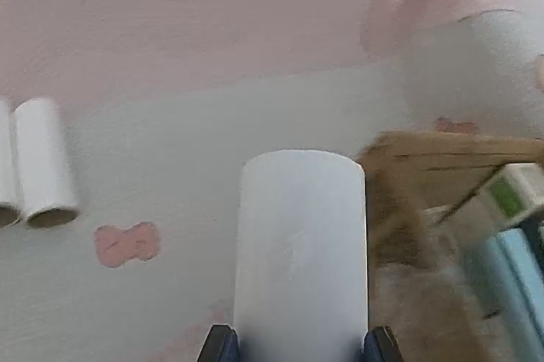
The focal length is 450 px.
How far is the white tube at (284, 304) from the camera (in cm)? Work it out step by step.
Real span ≈ 4.0 cm
Edge pixels: (234, 304), (367, 304)
Span in the image = 367 − 234 = 133 px
Depth = focal length × real span ÷ span in the image = 450 × 4.0 ÷ 133 = 13.5 cm
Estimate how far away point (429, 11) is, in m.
0.502
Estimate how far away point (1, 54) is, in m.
0.307
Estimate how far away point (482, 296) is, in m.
0.391
